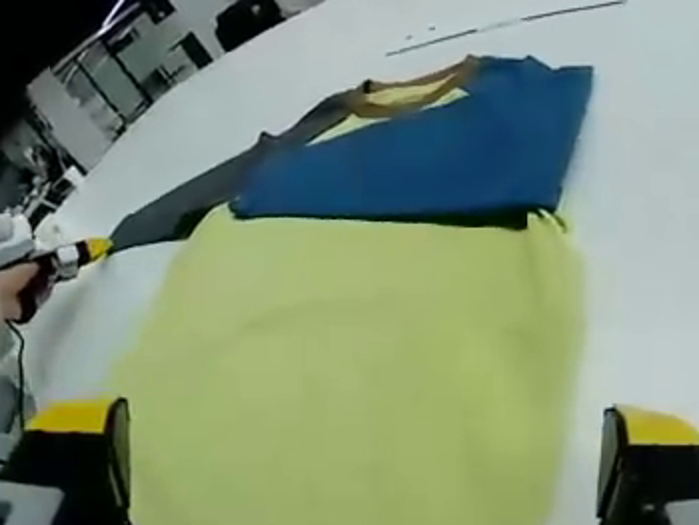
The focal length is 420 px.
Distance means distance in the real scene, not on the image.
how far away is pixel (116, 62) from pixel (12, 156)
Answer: Approx. 200.8cm.
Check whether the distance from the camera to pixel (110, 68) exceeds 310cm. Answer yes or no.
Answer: Yes.
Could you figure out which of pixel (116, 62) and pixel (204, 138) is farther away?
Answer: Pixel (116, 62).
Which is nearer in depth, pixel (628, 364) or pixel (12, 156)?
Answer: Pixel (628, 364).
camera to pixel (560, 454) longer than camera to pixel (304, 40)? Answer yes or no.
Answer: No.
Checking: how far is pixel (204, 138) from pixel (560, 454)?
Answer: Approx. 69.0cm.
